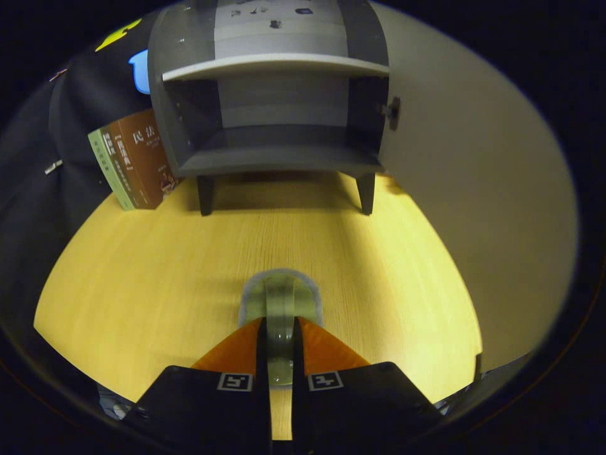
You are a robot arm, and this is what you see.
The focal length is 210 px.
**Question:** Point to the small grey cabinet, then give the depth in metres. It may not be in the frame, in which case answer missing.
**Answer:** 276,160, 0.33 metres

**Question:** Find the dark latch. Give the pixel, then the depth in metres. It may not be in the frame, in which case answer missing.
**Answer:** 394,112, 0.24 metres

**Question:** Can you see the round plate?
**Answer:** No

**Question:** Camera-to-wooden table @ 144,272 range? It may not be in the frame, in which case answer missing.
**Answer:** 0.28 metres

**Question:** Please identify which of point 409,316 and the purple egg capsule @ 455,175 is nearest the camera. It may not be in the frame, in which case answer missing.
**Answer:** missing

